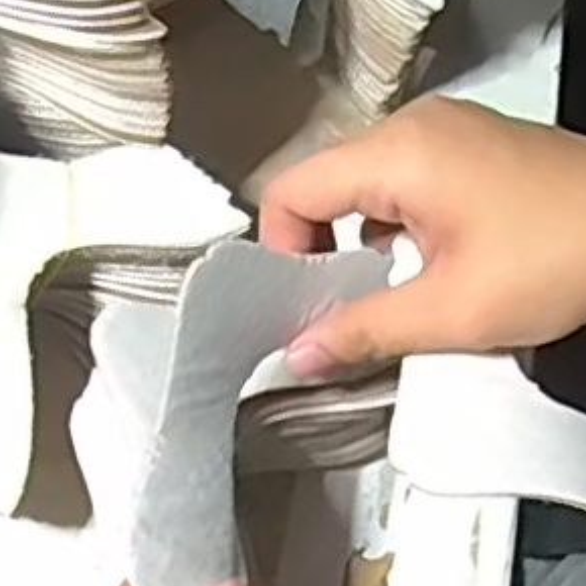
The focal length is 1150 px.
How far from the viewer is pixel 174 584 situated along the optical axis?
0.35 meters

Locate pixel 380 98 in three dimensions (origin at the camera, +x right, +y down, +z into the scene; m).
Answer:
(0.040, -0.088, 0.528)

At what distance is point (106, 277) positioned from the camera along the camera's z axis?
0.47 meters

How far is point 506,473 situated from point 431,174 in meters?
0.09

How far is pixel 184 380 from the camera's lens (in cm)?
34.2

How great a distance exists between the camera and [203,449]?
35.4cm

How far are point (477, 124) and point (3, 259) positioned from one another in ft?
0.59

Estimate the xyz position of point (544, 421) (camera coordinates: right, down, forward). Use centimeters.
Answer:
(7.9, 4.0, 36.5)

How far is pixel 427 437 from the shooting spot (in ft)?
1.16

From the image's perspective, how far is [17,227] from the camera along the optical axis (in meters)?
0.43

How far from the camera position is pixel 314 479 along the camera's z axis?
0.49m

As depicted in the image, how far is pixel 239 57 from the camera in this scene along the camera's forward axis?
1.783ft

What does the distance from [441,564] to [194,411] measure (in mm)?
180

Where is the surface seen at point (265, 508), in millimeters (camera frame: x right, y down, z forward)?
(-12, 91, 483)

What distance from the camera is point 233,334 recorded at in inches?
13.87
